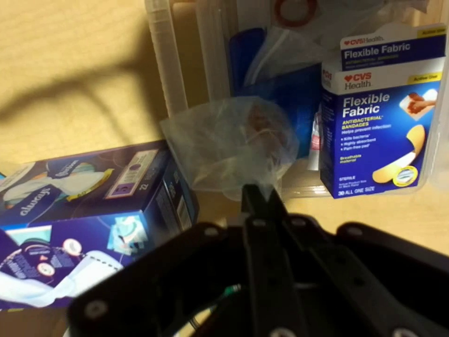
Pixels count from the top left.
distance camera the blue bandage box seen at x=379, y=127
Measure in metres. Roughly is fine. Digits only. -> 0.26
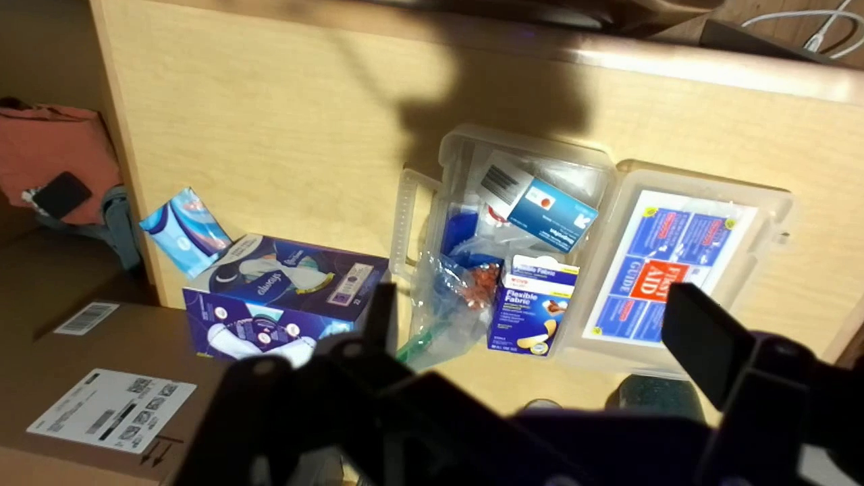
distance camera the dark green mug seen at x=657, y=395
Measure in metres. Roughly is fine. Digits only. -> 0.61
